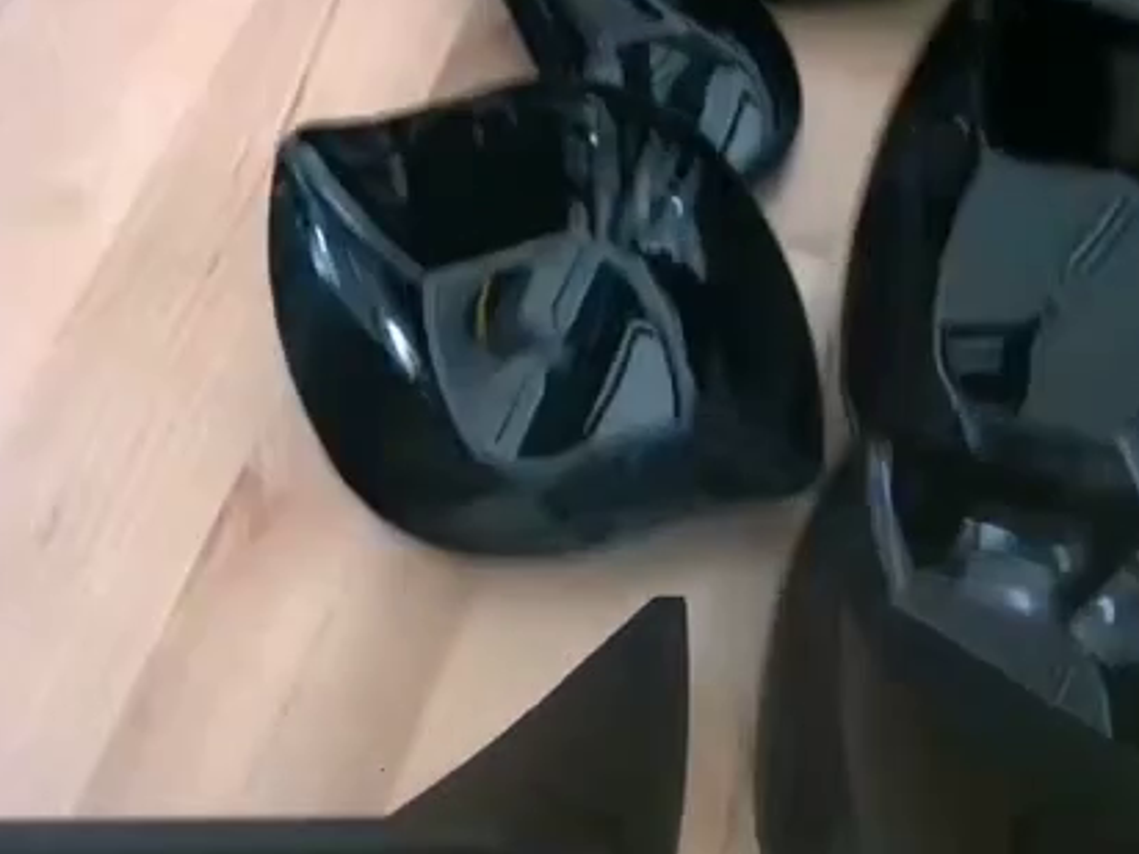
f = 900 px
Is the black teardrop plate at (543, 330)'s width bigger than 7 inches? (Y/N)
N
